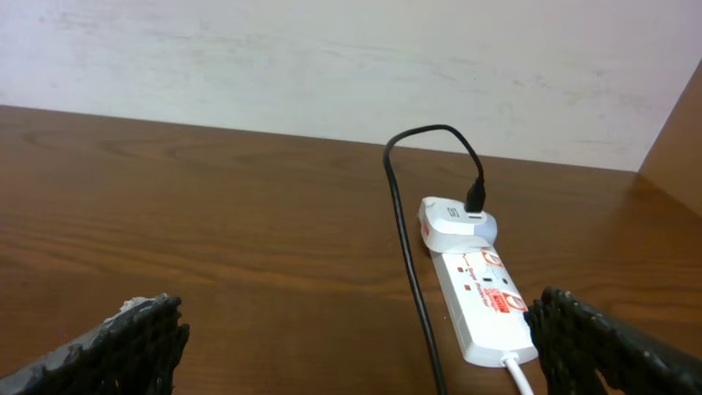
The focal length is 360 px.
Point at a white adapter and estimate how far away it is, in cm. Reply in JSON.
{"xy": [486, 303], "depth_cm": 29.9}
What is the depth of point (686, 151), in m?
0.599
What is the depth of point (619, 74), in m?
0.583
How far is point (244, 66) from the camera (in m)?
0.564
